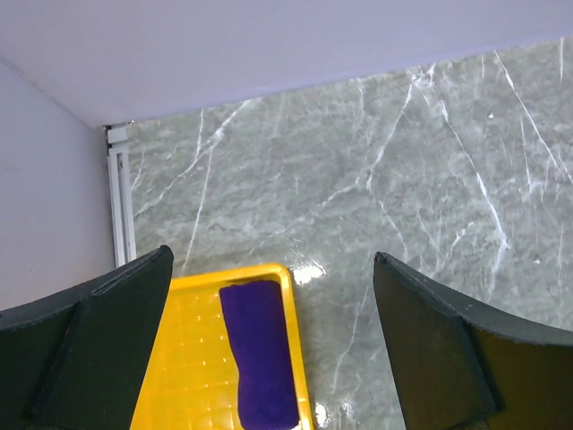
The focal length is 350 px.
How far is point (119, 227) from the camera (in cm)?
48.9
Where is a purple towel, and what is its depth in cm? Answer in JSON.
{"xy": [253, 313], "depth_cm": 38.3}
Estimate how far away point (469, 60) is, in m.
0.48
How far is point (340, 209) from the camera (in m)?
0.46
